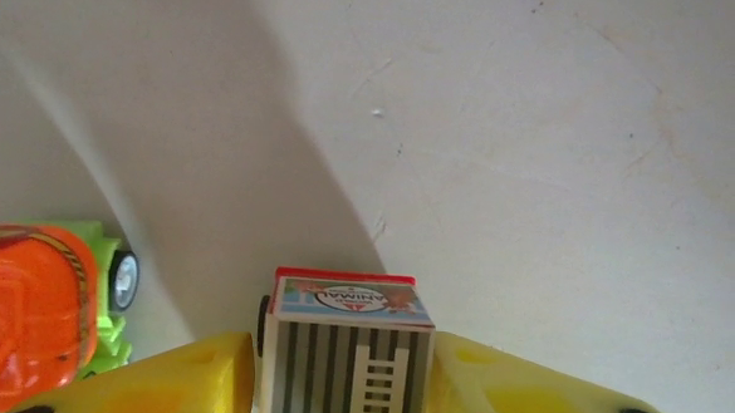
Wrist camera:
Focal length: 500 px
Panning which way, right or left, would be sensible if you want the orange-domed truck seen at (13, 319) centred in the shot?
Left
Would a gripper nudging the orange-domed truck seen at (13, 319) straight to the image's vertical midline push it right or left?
Right
